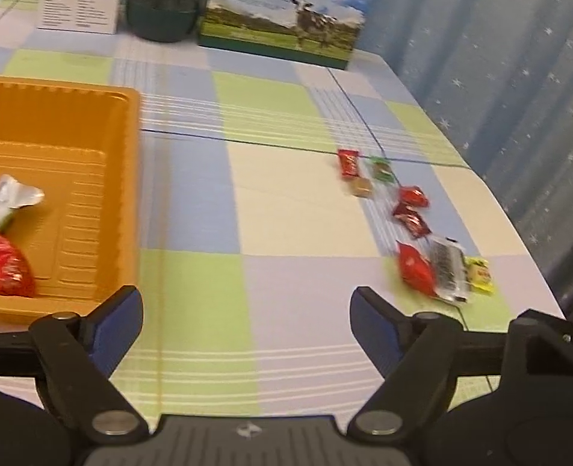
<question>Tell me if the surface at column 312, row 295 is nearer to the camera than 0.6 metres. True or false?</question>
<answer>true</answer>
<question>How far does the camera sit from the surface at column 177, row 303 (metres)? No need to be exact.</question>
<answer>about 0.35 metres</answer>
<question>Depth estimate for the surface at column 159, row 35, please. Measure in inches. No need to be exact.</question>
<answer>about 25 inches</answer>
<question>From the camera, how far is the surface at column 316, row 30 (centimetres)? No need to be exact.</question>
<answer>about 71 centimetres</answer>
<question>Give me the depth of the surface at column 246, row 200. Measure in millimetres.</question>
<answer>about 457 millimetres</answer>
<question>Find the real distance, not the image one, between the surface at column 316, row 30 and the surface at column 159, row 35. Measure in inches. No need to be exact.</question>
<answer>about 11 inches</answer>
